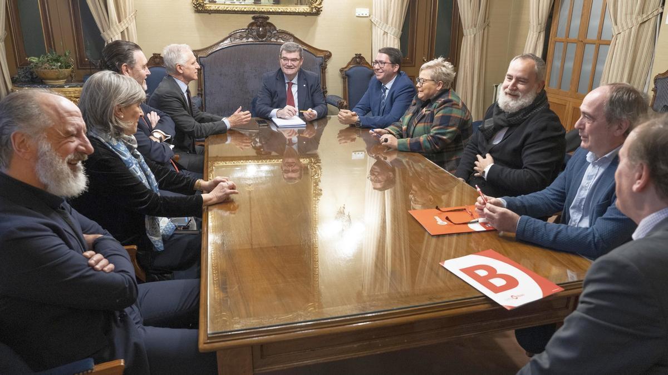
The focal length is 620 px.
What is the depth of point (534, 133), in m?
2.61
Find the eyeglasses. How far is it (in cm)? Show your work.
Location: (458, 211)
Endpoints: (436, 209), (477, 219)
Size in the image = sqrt((477 - 436)**2 + (219 - 209)**2) = 42 px
Actual size ~ 14.7 cm
Distance from the camera = focal length * actual size / size in the image = 620 * 14.7 / 42 = 217.0 cm
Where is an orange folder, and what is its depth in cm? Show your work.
Location: (450, 220)
Endpoints: (408, 211), (495, 228)
Size in the image = sqrt((495 - 408)**2 + (228 - 211)**2) = 89 px
Actual size ~ 29.8 cm
Distance from the camera = focal length * actual size / size in the image = 620 * 29.8 / 89 = 207.6 cm
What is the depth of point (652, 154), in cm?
136.2
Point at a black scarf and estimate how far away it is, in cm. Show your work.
Location: (511, 117)
Endpoints: (480, 131), (546, 99)
Size in the image = sqrt((546 - 480)**2 + (131 - 99)**2) = 73 px
Actual size ~ 32.7 cm
Distance from the camera = focal length * actual size / size in the image = 620 * 32.7 / 73 = 277.7 cm
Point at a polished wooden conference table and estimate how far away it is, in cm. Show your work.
Location: (343, 252)
Endpoints: (204, 233), (581, 287)
Size in the image = sqrt((581 - 204)**2 + (287 - 233)**2) = 381 px
Actual size ~ 112.6 cm
Distance from the camera = focal length * actual size / size in the image = 620 * 112.6 / 381 = 183.2 cm
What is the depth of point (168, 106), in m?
3.42
